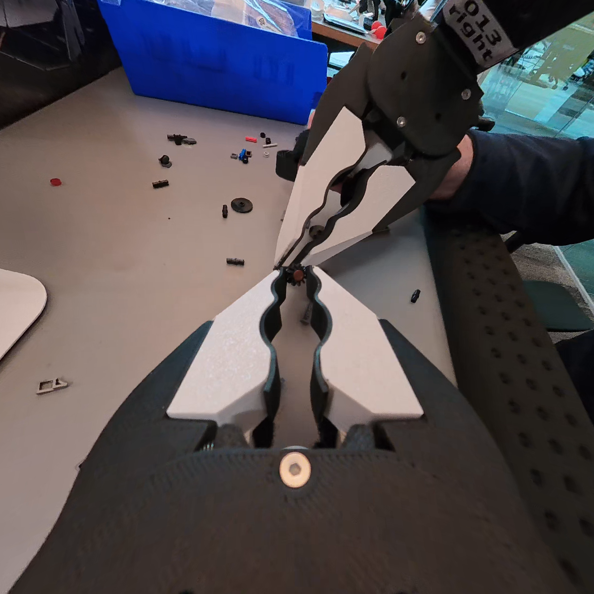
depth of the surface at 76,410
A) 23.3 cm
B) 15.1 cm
B
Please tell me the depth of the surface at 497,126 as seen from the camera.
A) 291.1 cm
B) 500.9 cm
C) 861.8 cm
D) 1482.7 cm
A
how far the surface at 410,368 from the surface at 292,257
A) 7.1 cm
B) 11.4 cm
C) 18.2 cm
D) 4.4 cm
C
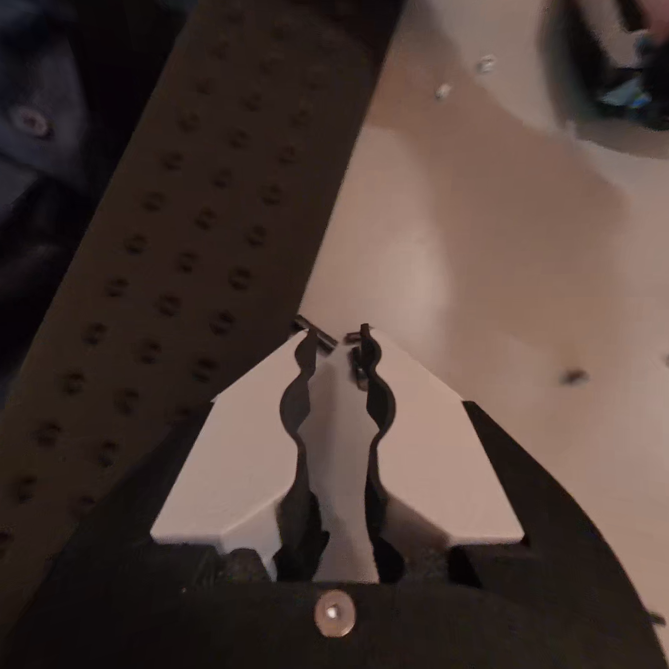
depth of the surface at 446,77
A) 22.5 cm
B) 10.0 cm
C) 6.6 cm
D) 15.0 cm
A
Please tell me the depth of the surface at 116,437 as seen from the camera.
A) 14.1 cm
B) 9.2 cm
A
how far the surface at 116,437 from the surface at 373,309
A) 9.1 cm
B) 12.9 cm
B
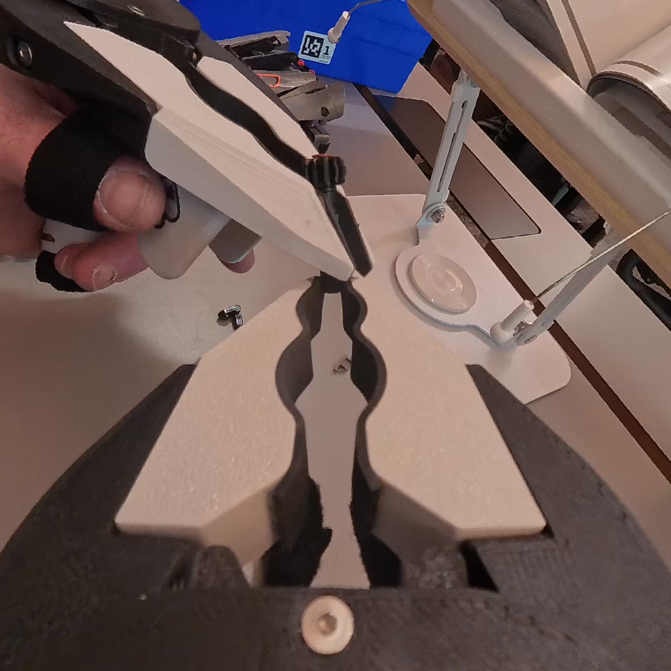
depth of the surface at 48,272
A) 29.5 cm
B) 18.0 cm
B
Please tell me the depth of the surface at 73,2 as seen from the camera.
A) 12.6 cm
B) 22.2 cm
A
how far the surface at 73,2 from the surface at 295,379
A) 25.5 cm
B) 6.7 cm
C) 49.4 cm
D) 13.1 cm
D
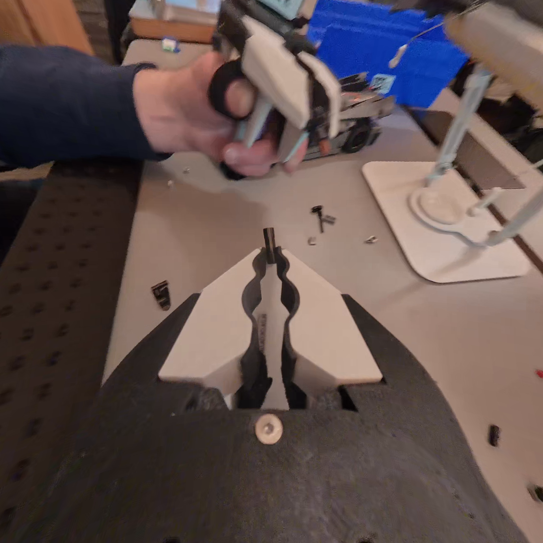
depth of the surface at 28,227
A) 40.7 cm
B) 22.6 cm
B
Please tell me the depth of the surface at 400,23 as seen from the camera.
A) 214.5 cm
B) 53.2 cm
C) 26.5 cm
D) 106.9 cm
B
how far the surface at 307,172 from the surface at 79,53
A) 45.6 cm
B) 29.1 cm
B
